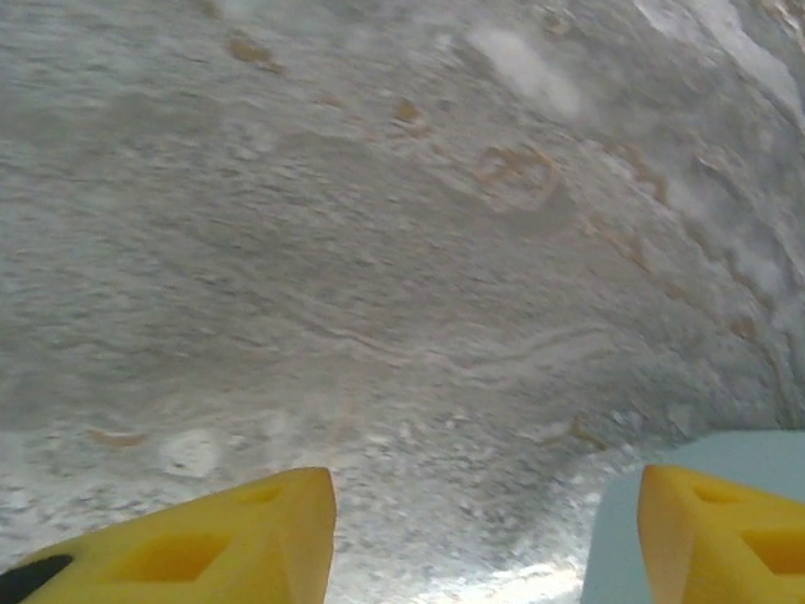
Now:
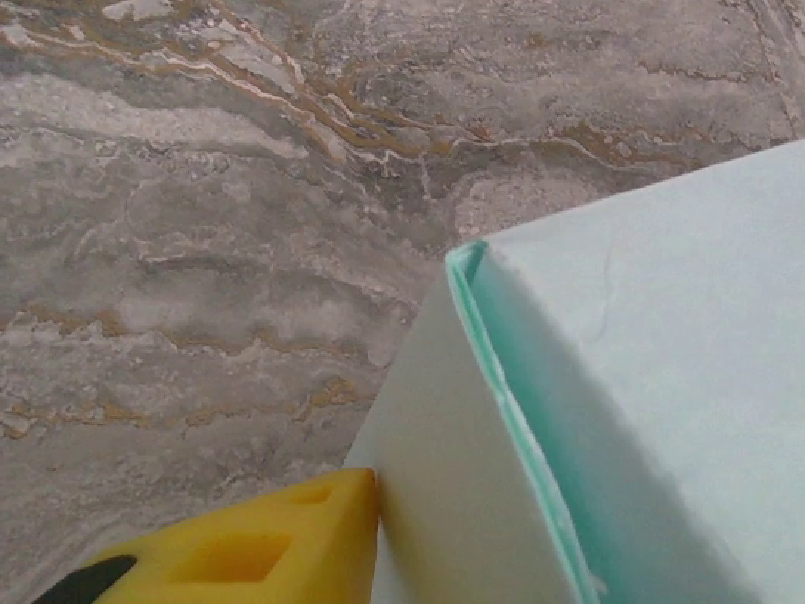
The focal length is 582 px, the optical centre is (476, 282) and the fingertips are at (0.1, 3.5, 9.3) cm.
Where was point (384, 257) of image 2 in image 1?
out of view
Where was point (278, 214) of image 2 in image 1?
[777, 174]
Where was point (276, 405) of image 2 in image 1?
[712, 314]
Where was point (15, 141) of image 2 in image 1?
[672, 13]
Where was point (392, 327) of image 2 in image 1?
[795, 307]
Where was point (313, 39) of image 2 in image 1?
out of view
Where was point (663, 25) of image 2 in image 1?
out of view
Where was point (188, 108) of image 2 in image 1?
[770, 53]
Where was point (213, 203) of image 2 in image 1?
[749, 139]
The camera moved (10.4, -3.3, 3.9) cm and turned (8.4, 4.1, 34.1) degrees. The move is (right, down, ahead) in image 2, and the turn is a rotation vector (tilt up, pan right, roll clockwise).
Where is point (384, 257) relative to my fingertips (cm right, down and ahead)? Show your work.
Match in image 1: out of view, so can't triangulate
Depth ≈ 15.7 cm
Right of the camera = (x − centre x) × depth / focal length = (384 − 476) × 15.7 / 582 = -2.5 cm
Down from the camera = (y − centre y) × depth / focal length = (257 − 282) × 15.7 / 582 = -0.7 cm
From the fingertips = (right, down, depth) − fingertips = (-2.5, -0.7, 15.7) − (0.1, 3.5, 9.3) = (-2.6, -4.2, 6.4) cm
Would the fingertips close on that exact spot? no
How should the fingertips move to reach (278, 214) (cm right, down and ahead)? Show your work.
Match in image 1: (777, 174)
Lens distortion: small
Without the rotation = (777, 174) rotated by (-8.4, -4.1, -34.1) degrees = (639, 129)
Parallax in x = 639 − 278 = 361 px
Pixels from centre = 639 − 476 = 163 px
Depth = (focal length × move right − pixels from centre × move ahead) / parallax = (582 × 10.4 − 163 × 3.9) / 361 = (6052.8 − 635.7) / 361 = 5417.1 / 361 = 15.0 cm
Right of the camera = (x − centre x) × depth / focal length = (278 − 476) × 15.0 / 582 = -5.1 cm
Down from the camera = (y − centre y) × depth / focal length = (214 − 282) × 15.0 / 582 = -1.8 cm
From the fingertips = (right, down, depth) − fingertips = (-5.1, -1.8, 15.0) − (0.1, 3.5, 9.3) = (-5.2, -5.3, 5.7) cm
Would the fingertips close on that exact spot? no
